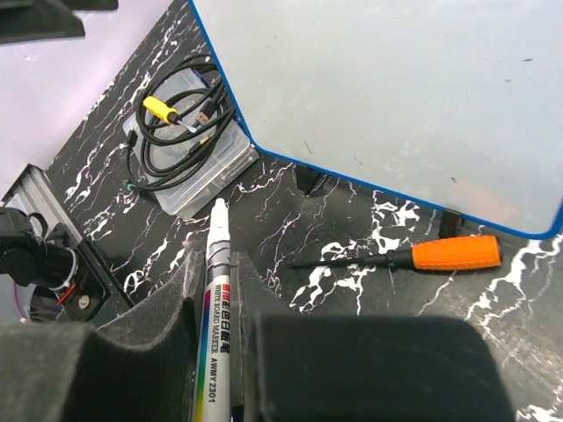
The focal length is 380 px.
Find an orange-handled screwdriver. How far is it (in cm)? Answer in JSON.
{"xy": [471, 252], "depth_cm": 29.7}
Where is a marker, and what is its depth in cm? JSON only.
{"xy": [213, 365], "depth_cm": 9.1}
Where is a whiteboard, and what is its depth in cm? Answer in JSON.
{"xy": [430, 97], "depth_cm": 24.6}
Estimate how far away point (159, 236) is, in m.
0.513
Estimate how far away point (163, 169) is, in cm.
47.7
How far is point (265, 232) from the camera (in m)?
0.428
